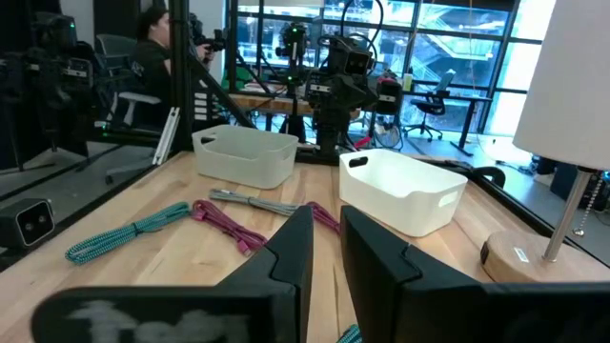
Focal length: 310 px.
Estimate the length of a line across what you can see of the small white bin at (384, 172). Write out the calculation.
Physical size ≈ 20.1 cm
Edges: (340, 171), (454, 212)
Apparent size = √((454 − 340)² + (212 − 171)²) = 121 px
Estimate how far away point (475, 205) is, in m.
0.618
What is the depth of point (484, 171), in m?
0.741
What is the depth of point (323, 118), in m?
0.732
